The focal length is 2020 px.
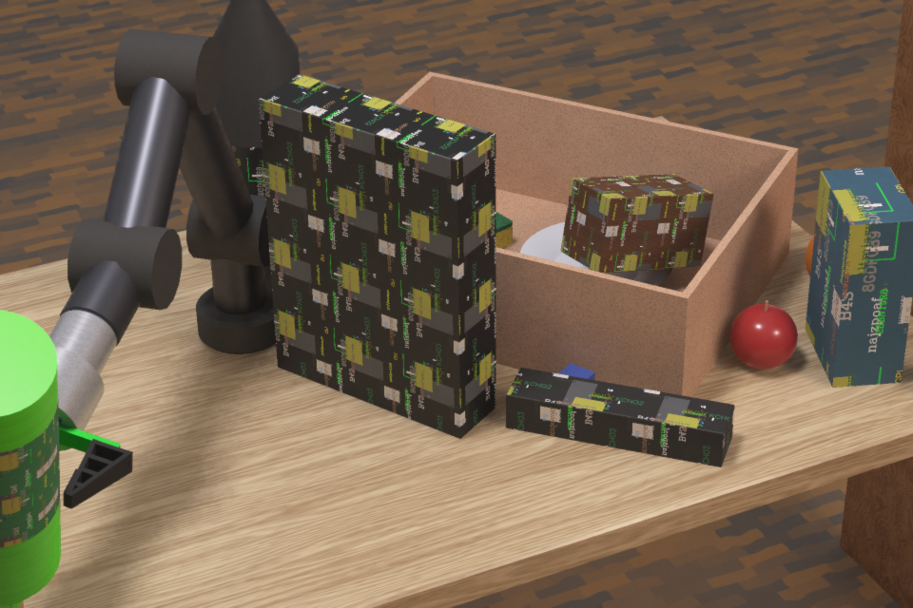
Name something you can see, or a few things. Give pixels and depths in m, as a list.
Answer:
- box (636, 222): 1.892 m

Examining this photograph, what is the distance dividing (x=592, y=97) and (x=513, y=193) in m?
1.90

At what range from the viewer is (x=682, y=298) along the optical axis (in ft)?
5.67

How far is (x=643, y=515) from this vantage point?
166.9 cm

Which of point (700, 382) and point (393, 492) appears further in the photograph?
point (700, 382)

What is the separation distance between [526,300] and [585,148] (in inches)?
11.83

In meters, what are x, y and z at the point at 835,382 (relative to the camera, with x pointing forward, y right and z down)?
(1.817, 0.341, 0.071)

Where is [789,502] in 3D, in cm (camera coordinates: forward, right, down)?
(289.3, 47.8, 28.4)

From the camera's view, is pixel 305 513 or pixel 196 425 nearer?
pixel 305 513

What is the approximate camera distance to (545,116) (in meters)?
2.06

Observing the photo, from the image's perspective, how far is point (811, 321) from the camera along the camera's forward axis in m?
1.88

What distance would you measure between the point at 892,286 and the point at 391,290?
17.32 inches

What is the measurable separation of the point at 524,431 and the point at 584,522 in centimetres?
13.6

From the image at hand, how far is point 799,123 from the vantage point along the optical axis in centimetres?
387.8

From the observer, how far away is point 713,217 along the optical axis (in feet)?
6.65

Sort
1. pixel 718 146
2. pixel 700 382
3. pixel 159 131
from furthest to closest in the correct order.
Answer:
pixel 718 146, pixel 700 382, pixel 159 131

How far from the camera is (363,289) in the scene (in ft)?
5.72

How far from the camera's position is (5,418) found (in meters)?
1.28
